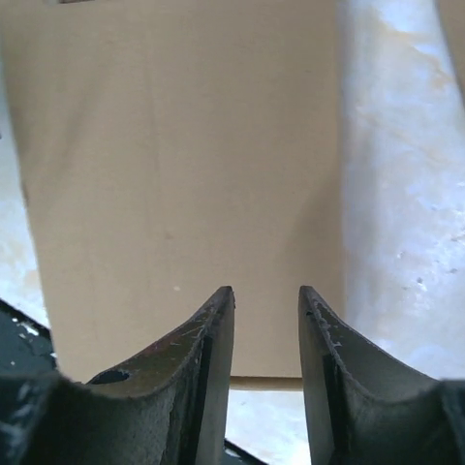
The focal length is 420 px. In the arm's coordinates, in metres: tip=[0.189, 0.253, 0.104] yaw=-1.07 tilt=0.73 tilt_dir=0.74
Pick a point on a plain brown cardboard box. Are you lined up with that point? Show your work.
Plain brown cardboard box: at (172, 92)
Going straight down, the gripper lands at: (295, 254)
Offset right in the image: about -0.060 m
Offset up in the image: about 0.080 m
Image right, in the arm's axes = (cos(yaw), sin(yaw)) = (cos(-1.07), sin(-1.07)) = (0.480, -0.877)
Image up, in the arm's axes = (-sin(yaw), cos(yaw)) = (0.877, 0.480)
Move = offset right * image right + offset up * image up = -0.060 * (0.480, -0.877) + 0.080 * (0.877, 0.480) = (0.041, 0.091) m
Goal = tip + move = (0.189, 0.253) + (0.041, 0.091) = (0.230, 0.344) m
Length of the move = sqrt(0.041^2 + 0.091^2) = 0.100 m
Lined up (within 0.02 m)? 0.100 >= 0.02, so no
